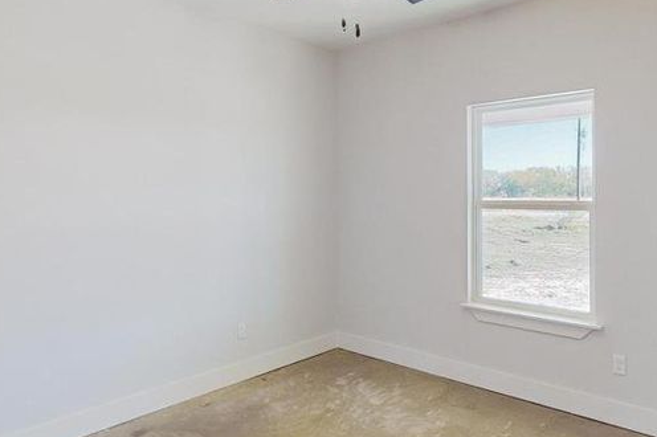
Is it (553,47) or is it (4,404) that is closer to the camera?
(4,404)

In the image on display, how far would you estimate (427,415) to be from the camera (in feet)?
10.5

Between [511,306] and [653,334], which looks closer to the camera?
[653,334]

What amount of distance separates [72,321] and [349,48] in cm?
300

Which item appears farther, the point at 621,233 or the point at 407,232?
the point at 407,232

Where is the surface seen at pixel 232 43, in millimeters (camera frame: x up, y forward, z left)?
(1283, 3570, 703)

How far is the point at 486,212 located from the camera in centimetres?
372

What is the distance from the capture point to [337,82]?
174 inches

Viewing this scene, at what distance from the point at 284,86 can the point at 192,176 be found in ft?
3.75

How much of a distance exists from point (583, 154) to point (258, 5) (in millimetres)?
2319

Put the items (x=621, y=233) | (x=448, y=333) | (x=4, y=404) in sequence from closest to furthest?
(x=4, y=404)
(x=621, y=233)
(x=448, y=333)

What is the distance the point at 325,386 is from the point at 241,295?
0.87 m

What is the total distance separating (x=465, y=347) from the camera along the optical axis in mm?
3741

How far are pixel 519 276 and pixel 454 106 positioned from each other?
1.28 meters

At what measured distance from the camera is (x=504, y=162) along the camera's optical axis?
11.9ft

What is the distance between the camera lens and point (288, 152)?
408cm

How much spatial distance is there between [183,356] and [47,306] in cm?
97

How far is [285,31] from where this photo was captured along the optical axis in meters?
3.84

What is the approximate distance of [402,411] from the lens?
3243mm

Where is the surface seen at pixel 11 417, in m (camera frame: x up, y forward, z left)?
(-1.02, 2.58, 1.64)

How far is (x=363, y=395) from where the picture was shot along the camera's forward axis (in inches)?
137

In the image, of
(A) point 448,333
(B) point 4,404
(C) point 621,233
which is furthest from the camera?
(A) point 448,333

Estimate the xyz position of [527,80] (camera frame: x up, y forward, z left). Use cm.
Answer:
(92, 335, -131)
